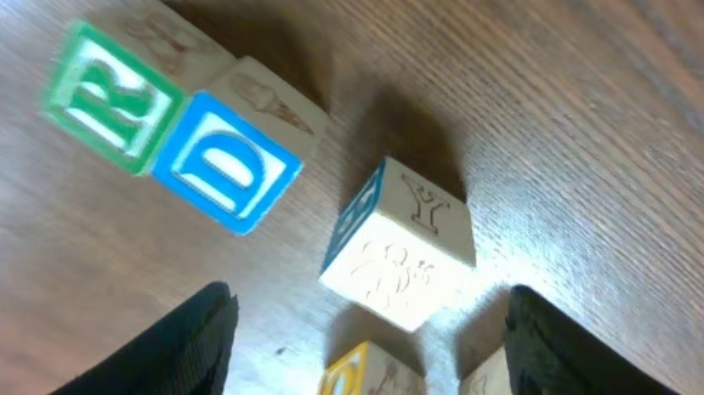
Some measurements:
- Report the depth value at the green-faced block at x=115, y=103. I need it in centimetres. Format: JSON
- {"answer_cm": 10.8}
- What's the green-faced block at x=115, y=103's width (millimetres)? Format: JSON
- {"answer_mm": 29}
